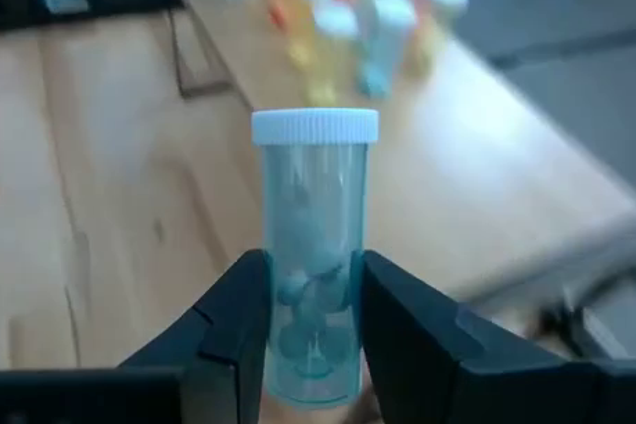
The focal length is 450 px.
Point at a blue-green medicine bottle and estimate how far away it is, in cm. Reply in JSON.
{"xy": [313, 251], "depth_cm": 8.8}
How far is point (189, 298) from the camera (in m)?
0.364
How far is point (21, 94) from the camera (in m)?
0.501
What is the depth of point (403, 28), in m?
0.275
